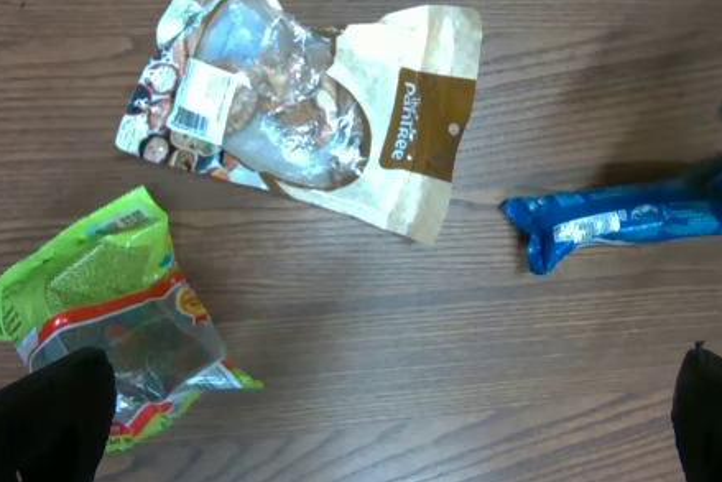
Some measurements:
**What is the direct line distance between the white barcode label @ (211, 83) and the packet @ (632, 214) (meters)?**
0.299

**Any idea how wide the white barcode label @ (211, 83) is (meters)?**
0.034

**What depth does the camera see the white barcode label @ (211, 83) at (meters)?**
0.340

